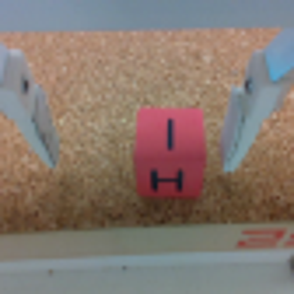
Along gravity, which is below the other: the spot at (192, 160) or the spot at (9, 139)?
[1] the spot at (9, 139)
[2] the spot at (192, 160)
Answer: [1]
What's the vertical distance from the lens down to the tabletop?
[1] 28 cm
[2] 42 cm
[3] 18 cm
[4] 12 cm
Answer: [3]
